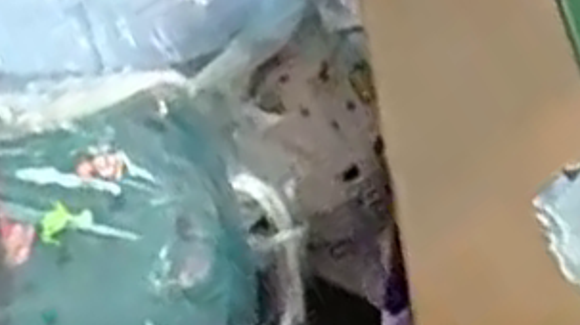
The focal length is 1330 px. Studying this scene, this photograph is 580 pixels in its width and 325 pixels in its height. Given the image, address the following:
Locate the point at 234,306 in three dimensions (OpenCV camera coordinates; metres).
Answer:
(-0.026, 0.069, 0.632)

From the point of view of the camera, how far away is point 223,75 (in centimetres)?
80.6

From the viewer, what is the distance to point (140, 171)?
0.678m

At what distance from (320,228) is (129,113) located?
23.5 centimetres

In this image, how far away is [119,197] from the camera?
651 millimetres

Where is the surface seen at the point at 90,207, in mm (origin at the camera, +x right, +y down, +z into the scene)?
(-98, 22, 649)

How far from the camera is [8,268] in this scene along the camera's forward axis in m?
0.655

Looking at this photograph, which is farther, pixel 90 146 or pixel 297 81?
pixel 297 81

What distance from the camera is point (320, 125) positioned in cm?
92.4

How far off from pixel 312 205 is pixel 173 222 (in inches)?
10.41

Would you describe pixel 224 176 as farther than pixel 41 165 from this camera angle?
Yes

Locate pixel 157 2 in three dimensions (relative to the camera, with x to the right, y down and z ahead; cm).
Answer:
(-7.7, -9.3, 76.5)

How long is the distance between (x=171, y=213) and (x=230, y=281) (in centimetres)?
4.5

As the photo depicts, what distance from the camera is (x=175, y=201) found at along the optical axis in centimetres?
66.4

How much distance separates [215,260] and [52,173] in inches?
3.78

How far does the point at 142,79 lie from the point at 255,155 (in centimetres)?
11.8

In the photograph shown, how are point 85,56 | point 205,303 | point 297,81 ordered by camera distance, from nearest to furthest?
point 205,303 < point 85,56 < point 297,81

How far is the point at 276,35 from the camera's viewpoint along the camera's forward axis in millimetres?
859

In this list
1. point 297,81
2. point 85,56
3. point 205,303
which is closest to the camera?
point 205,303

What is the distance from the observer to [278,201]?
0.793 meters

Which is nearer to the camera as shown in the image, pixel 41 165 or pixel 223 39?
pixel 41 165

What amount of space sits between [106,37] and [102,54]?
10 mm

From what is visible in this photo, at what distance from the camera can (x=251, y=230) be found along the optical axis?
2.564 ft
